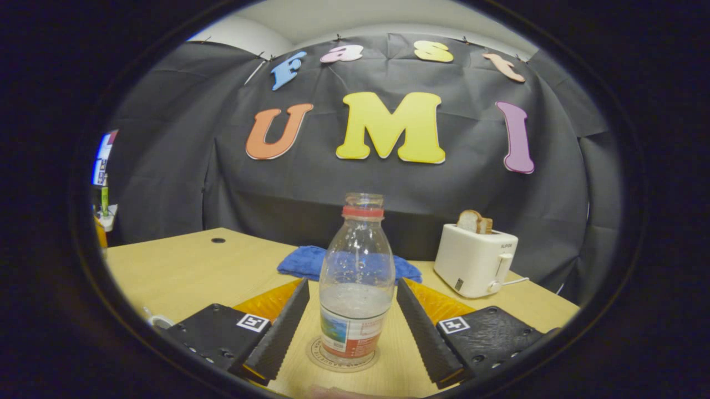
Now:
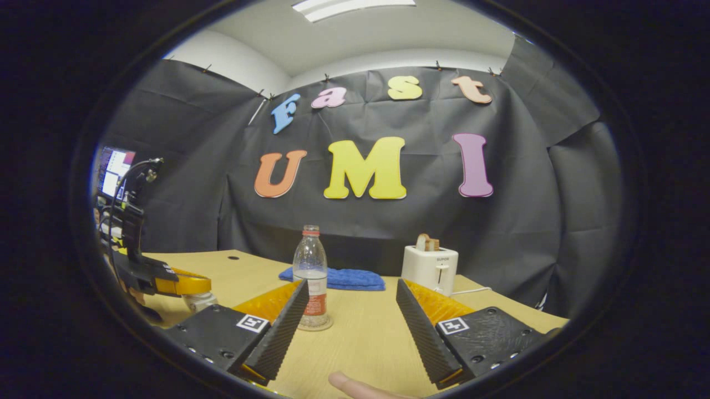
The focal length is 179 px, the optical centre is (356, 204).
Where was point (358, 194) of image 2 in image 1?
[383, 154]
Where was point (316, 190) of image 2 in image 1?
[325, 148]
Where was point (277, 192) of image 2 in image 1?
[274, 152]
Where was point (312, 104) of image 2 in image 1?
[321, 59]
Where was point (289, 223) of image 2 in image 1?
[288, 190]
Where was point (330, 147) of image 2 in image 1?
[346, 99]
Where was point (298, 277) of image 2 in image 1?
[337, 309]
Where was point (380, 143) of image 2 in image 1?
[411, 98]
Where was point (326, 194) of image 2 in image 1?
[339, 153]
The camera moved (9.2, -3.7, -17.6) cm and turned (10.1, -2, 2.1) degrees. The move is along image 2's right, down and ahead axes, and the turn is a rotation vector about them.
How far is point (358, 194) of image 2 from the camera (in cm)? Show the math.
In image 1: (383, 154)
Lens distortion: too large to triangulate
Depth ≈ 74.0 cm
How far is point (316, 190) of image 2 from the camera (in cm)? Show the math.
In image 1: (325, 148)
Lens distortion: too large to triangulate
Depth ≈ 80.6 cm
